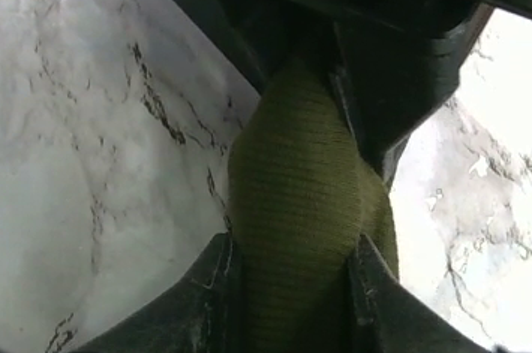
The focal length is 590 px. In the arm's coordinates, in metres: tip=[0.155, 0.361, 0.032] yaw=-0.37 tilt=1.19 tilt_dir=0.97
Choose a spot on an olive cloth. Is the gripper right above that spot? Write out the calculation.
Olive cloth: pixel (306, 195)
Going straight down, the gripper lands at: (299, 250)
Offset right in the picture ≈ -0.010 m
Offset up in the picture ≈ 0.009 m
Picture right, in the arm's axes = (cos(yaw), sin(yaw)) = (cos(-0.37), sin(-0.37)) = (0.932, -0.362)
Picture up, in the arm's axes = (-sin(yaw), cos(yaw)) = (0.362, 0.932)
Move = offset right * picture right + offset up * picture up = -0.010 * (0.932, -0.362) + 0.009 * (0.362, 0.932) = (-0.006, 0.012) m
New position = tip + move = (0.155, 0.361) + (-0.006, 0.012) = (0.149, 0.373) m
Distance to move = sqrt((-0.006)^2 + 0.012^2) = 0.013 m
Lined up (within 0.02 m)? 0.013 < 0.02, so yes
